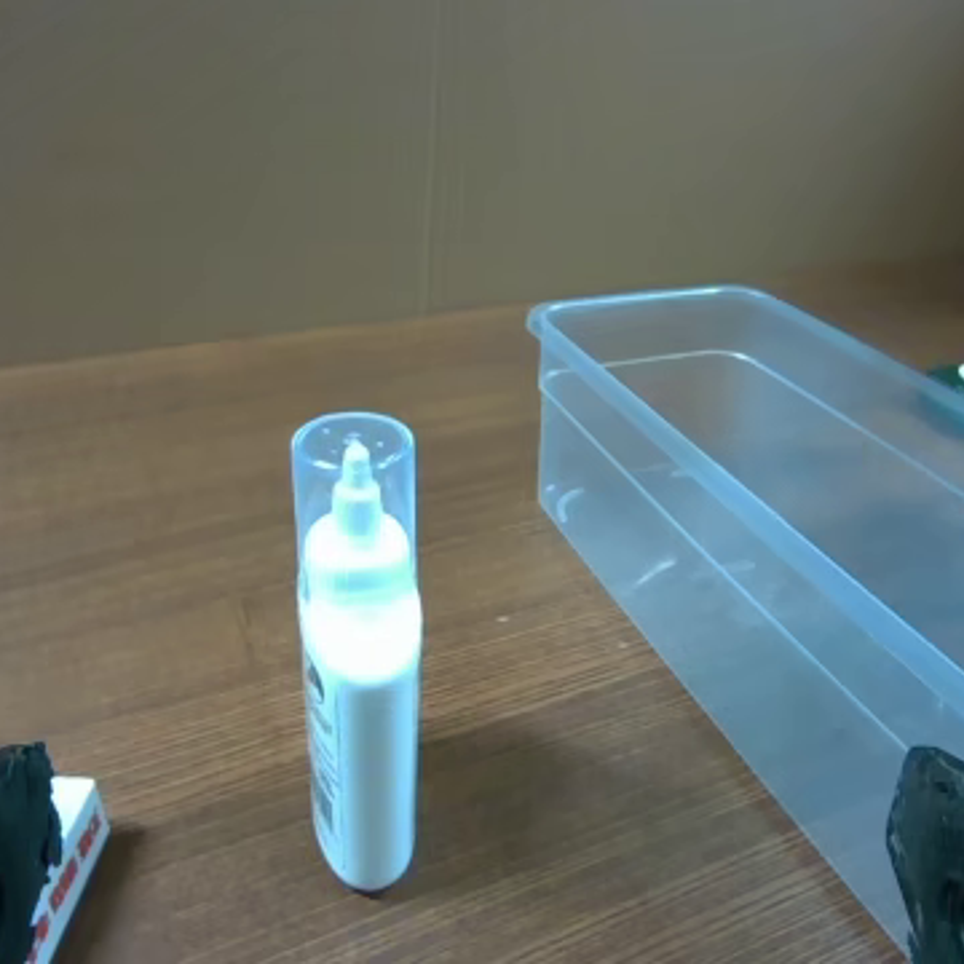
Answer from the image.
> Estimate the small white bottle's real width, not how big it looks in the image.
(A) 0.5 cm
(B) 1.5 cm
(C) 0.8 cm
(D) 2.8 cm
D
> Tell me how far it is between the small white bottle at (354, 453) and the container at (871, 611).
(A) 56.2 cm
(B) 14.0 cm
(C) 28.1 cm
B
